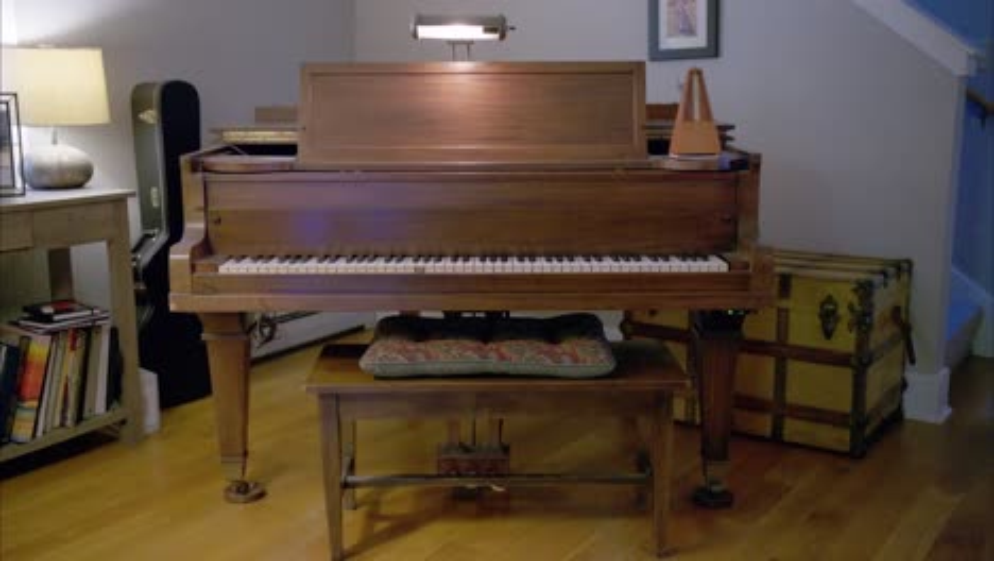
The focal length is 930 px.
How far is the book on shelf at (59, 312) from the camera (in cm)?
294.3
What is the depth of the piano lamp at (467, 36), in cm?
259.8
